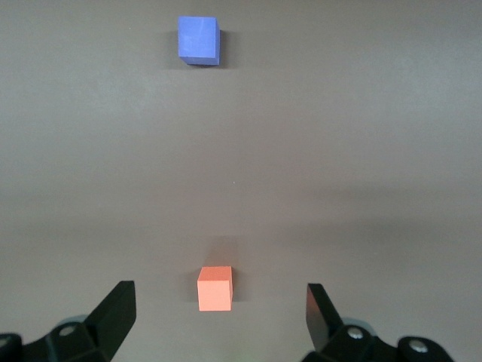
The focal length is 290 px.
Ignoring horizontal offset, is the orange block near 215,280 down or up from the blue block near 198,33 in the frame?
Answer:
down
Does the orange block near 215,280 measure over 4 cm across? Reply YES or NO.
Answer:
YES.
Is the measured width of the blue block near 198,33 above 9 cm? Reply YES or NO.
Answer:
NO.
